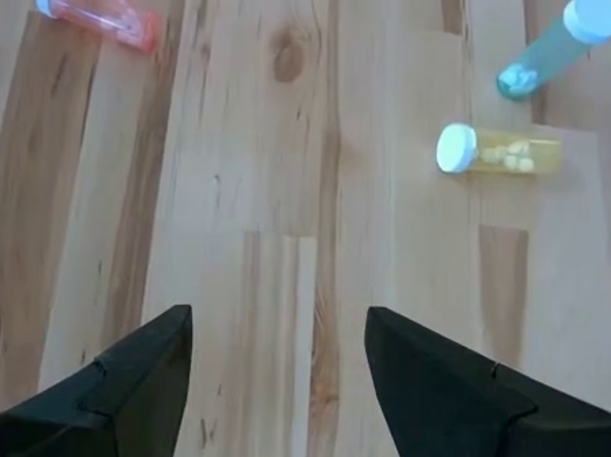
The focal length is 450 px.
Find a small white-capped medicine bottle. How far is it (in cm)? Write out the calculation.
Location: (474, 150)
Edge pixels: (437, 147), (560, 150)
Size in pixels = √((560 - 437)² + (150 - 147)²) = 123 px
Real size ≈ 6.9 cm
Distance from the camera = focal length × real size / size in pixels = 450 × 6.9 / 123 = 25.2 cm
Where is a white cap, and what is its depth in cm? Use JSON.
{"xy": [603, 28], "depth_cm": 21.4}
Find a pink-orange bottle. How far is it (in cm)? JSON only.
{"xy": [127, 22], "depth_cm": 24.8}
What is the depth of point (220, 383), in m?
0.214
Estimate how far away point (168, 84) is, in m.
0.249
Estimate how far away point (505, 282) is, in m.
0.243
